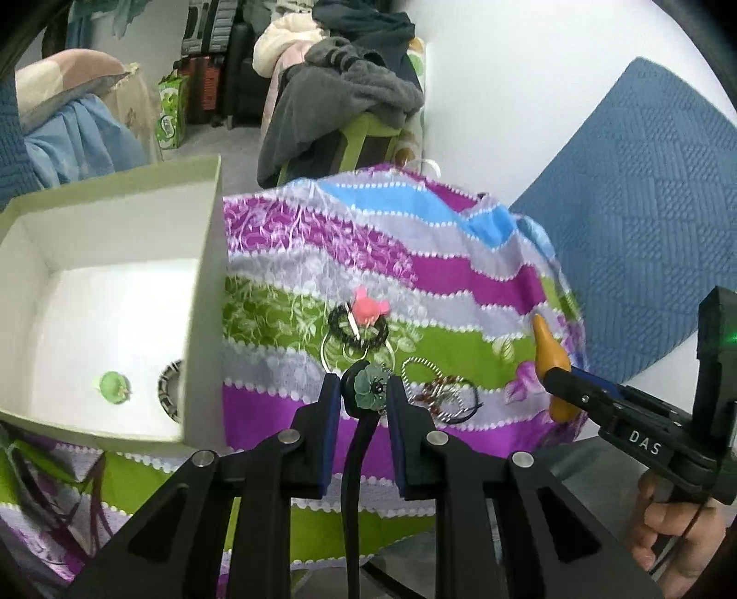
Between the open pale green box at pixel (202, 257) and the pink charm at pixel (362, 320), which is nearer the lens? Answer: the open pale green box
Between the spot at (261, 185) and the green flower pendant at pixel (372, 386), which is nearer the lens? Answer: the green flower pendant at pixel (372, 386)
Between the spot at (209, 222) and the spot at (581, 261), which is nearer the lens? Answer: the spot at (209, 222)
